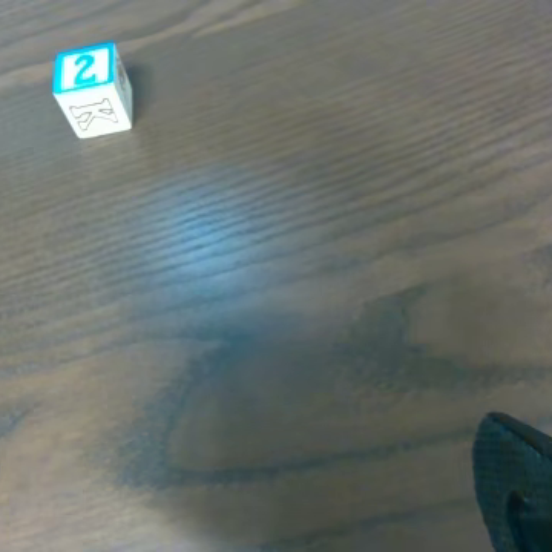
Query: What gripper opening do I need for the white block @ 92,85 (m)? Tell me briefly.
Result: roughly 0.036 m
